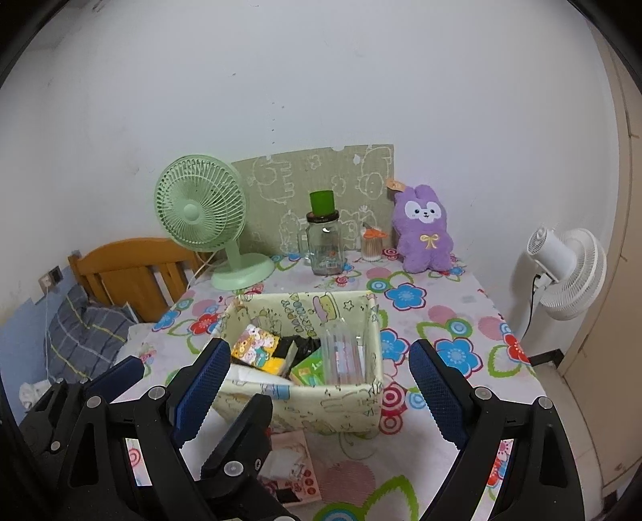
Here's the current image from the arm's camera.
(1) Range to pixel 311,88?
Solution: Around 0.484 meters.
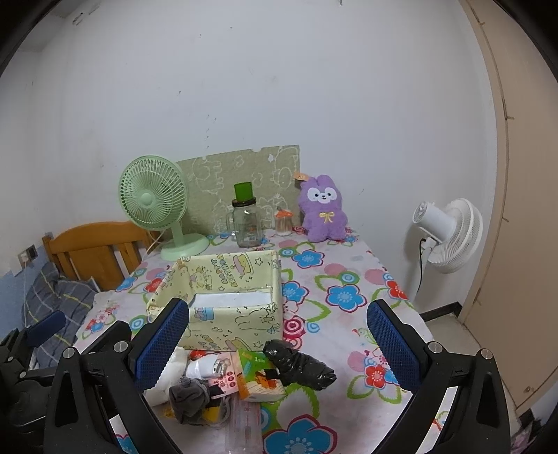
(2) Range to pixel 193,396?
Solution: Around 0.176 meters.
